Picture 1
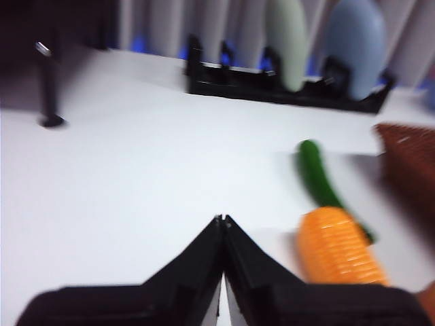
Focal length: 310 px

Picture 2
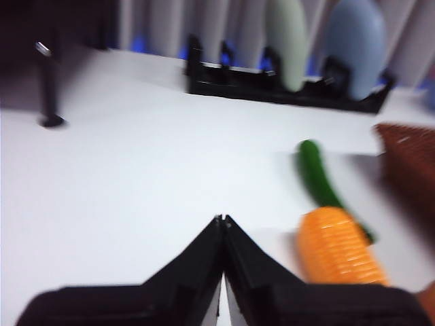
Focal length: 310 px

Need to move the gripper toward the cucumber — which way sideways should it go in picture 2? right
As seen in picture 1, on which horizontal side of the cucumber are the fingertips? left
